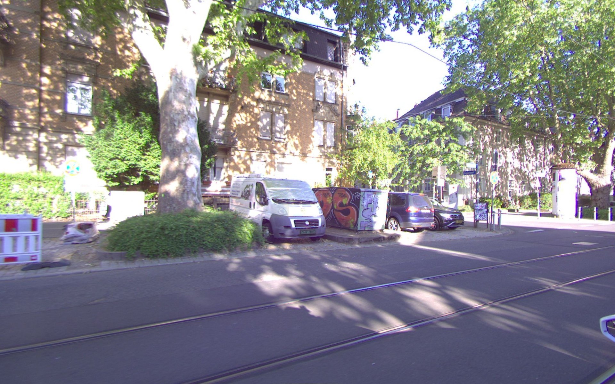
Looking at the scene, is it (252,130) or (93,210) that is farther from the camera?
(252,130)

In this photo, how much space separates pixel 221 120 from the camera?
72.1 ft

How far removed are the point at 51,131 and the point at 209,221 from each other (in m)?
14.8

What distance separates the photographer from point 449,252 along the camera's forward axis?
8.59 meters

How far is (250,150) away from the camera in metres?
22.9

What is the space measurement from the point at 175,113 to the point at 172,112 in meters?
0.08

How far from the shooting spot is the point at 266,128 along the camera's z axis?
23.6 meters

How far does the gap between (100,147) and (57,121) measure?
4.69 m

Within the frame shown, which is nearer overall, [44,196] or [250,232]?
[250,232]

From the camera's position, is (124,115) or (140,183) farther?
(140,183)

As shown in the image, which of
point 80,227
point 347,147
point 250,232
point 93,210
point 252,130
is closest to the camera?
point 250,232

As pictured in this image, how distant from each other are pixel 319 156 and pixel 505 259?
19117 millimetres

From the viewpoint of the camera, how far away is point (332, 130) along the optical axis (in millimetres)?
26703

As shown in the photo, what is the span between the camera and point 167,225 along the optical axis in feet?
25.9

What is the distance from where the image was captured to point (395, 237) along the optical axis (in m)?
11.6

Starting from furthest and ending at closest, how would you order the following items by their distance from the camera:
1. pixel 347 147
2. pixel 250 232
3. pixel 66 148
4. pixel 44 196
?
pixel 347 147 > pixel 66 148 > pixel 44 196 > pixel 250 232

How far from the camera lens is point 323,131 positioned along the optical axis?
2605 centimetres

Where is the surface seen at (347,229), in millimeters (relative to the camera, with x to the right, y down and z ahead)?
(1383, 1255, 11516)

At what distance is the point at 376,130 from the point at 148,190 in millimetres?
16336

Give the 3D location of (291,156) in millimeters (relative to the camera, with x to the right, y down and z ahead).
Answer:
(-1403, -2868, 24578)

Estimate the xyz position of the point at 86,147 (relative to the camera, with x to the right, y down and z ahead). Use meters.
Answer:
(-10.67, -2.14, 15.07)

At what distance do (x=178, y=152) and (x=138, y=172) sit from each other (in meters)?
8.49

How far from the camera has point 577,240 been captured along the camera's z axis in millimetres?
11711
